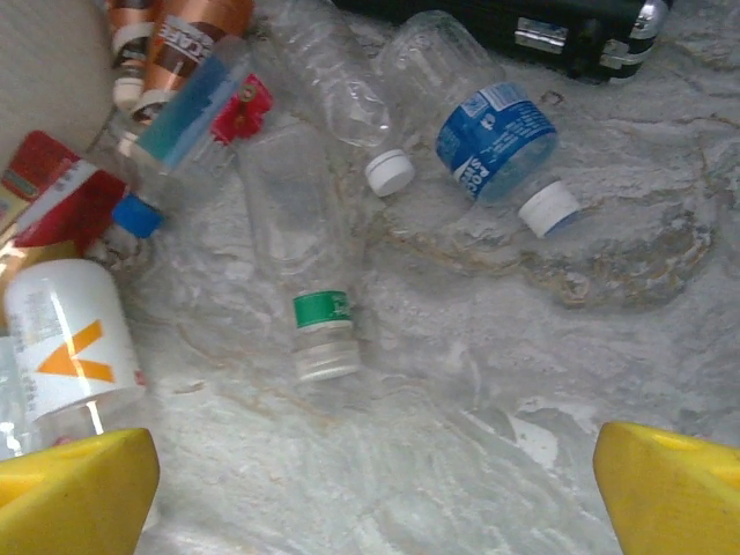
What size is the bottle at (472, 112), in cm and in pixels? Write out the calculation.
Real size ≈ 16.2 cm
Edges: (401, 27), (564, 224)
Size in pixels = √((564 − 401)² + (224 − 27)²) = 256 px
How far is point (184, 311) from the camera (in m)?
0.341
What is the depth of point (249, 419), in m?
0.312
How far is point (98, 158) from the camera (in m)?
0.391
